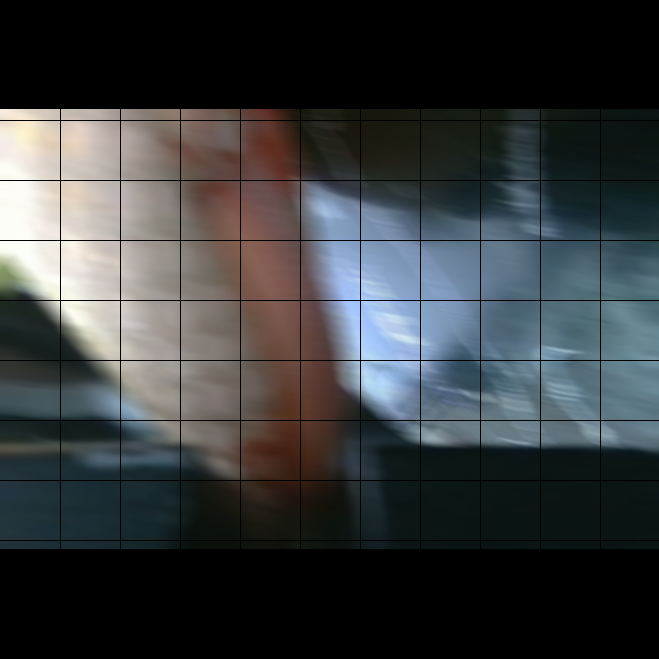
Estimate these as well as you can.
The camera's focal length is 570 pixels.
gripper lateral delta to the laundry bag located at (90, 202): left by 21 mm
